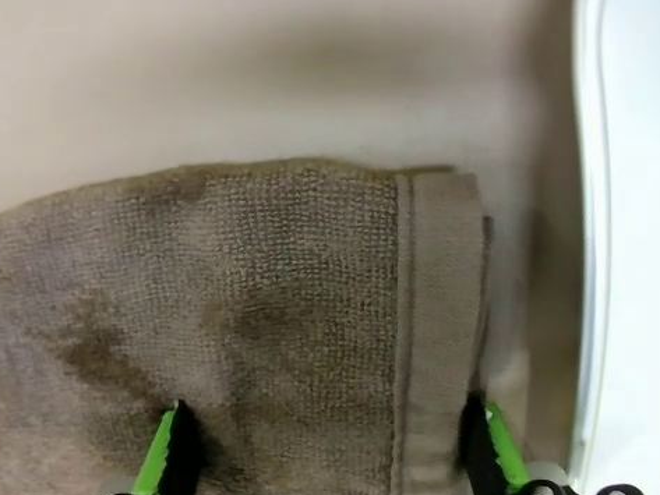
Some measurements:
**Measure the straight-line distance from the towel @ column 243, row 342 to the spot at column 48, row 313.**
Approximately 57 mm.

**Where along the depth axis is the towel @ column 243, row 342, counting from the camera?**
Approximately 128 mm.

**Tell me the distance between the spot at column 510, row 165 and the spot at column 221, row 161.**
Approximately 76 mm.

**Determine the distance from the spot at column 73, row 483 to the spot at column 547, row 264.**
Approximately 163 mm.

**How far into the scene is the spot at column 264, row 13, counting from the camera?**
Approximately 120 mm.

**Give me the depth of the spot at column 390, row 11.**
Approximately 120 mm.

**How far is the spot at column 510, row 165 from where the picture was taken?**
Approximately 130 mm.

**What depth would a depth sensor at the camera report for the spot at column 48, row 313?**
Approximately 127 mm.

